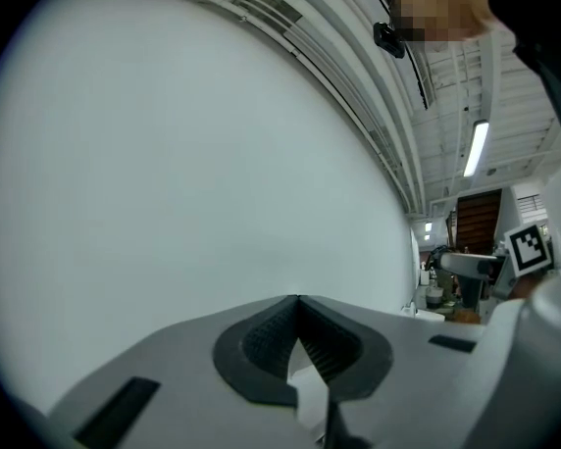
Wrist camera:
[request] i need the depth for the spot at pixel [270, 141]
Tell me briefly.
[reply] That's 20.3 in.
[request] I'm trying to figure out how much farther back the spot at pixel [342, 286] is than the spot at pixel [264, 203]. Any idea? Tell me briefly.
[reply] That's about 8.4 in.
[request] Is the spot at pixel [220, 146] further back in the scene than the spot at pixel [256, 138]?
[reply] no
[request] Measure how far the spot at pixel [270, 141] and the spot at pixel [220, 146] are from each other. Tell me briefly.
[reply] It comes to 8.1 in.
